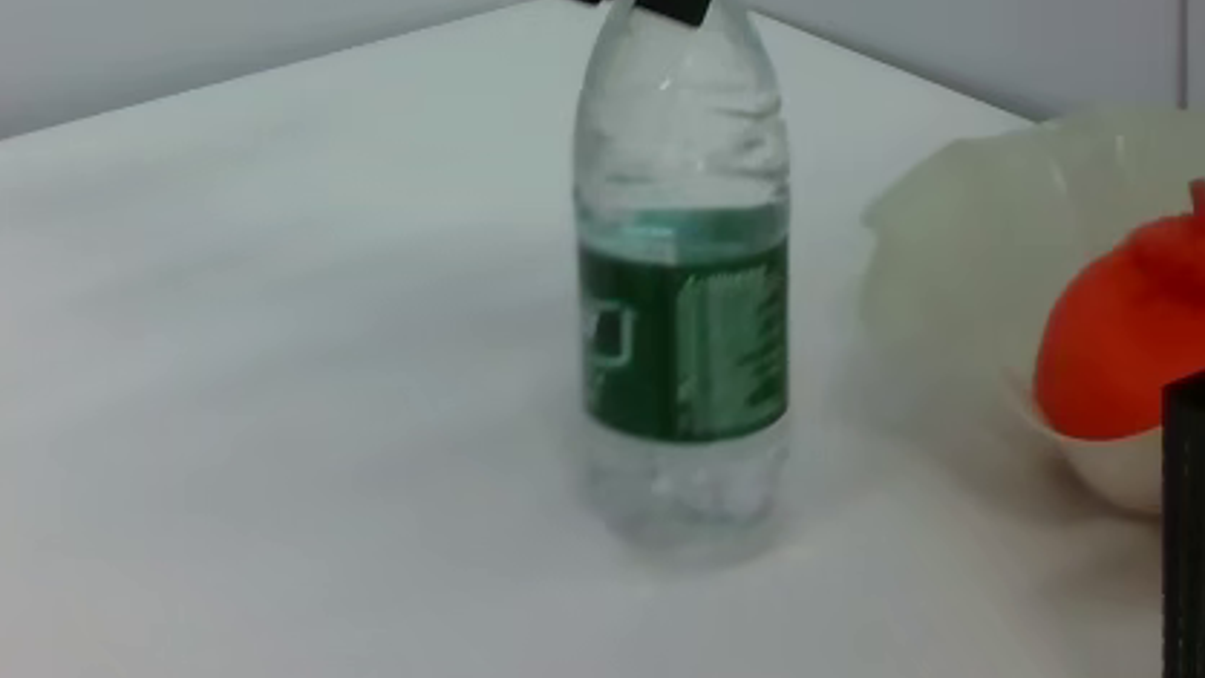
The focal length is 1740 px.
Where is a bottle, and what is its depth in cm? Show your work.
Location: (681, 139)
Opposite edges: (683, 27), (683, 552)
Size in the image = 552 - 27 = 525 px
Real size ~ 15.5 cm
Depth = focal length * real size / size in the image = 1740 * 15.5 / 525 = 51.4 cm
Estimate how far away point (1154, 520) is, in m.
0.495
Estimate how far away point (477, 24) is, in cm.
99.6
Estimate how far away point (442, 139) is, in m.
0.833
